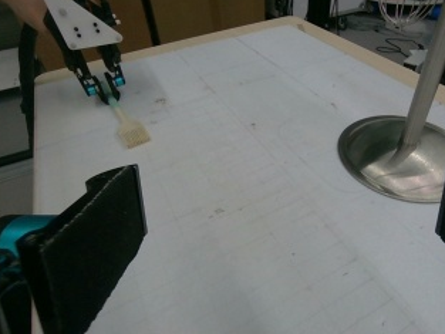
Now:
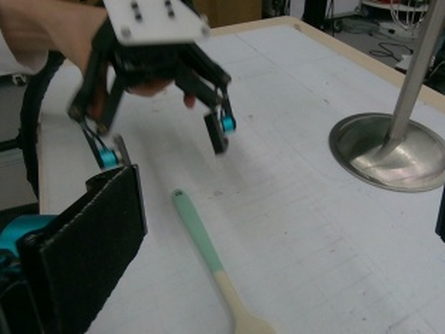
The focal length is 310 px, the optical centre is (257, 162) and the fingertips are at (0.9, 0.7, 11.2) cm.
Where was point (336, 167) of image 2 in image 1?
[346, 176]
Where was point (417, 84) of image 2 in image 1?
[433, 84]
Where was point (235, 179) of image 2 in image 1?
[237, 195]
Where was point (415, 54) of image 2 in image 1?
[431, 51]
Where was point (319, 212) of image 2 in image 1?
[329, 229]
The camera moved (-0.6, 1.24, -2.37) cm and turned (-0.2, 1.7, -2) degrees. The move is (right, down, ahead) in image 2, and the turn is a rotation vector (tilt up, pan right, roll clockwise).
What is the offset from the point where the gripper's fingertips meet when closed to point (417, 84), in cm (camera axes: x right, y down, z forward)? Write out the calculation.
In image 1: (433, 84)
Lens distortion: small
With the camera's turn undone = (433, 84) rotated by (0.2, -1.7, 2) degrees = (424, 90)
Parallax in x = 424 - 417 = 7 px, too small to triangulate
Depth by eye: about 31.2 cm
Right of the camera = (x - centre x) * depth / focal length = (417 - 257) * 31.2 / 310 = 16.1 cm
Down from the camera = (y - centre y) * depth / focal length = (84 - 162) * 31.2 / 310 = -7.9 cm
Offset = (right, down, depth) - fingertips = (16.1, -7.9, 31.2) - (0.9, 0.7, 11.2) = (15.2, -8.6, 20.0) cm
Between the fingers? no
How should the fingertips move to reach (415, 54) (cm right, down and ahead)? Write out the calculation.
In image 1: (431, 51)
Lens distortion: small
With the camera's turn undone = (431, 51) rotated by (0.2, -1.7, 2) degrees = (423, 57)
Parallax in x = 423 - 415 = 8 px, too small to triangulate
Depth by eye: about 29.9 cm
Right of the camera: about 15.4 cm
Down from the camera: about -10.5 cm
Offset = (right, down, depth) - fingertips = (15.4, -10.5, 29.9) - (0.9, 0.7, 11.2) = (14.5, -11.2, 18.7) cm
Between the fingers? no
